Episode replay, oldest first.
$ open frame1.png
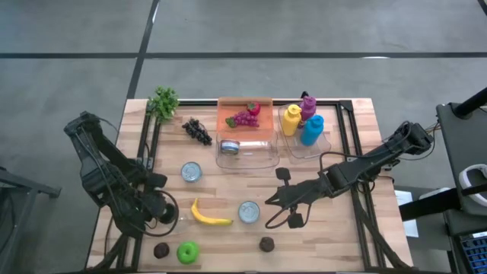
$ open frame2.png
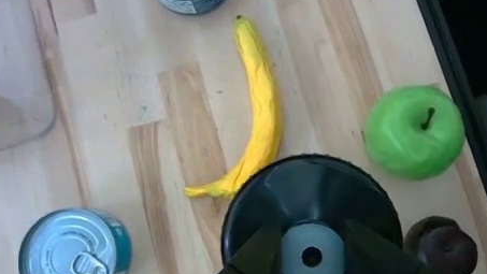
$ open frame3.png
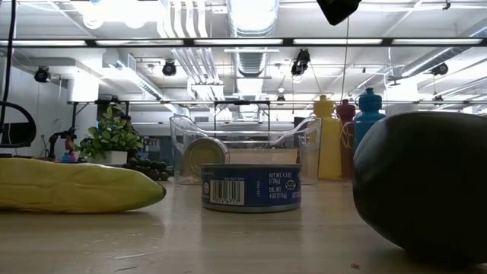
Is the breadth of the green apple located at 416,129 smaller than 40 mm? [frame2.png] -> nope
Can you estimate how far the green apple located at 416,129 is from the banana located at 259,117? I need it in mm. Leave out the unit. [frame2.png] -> 130
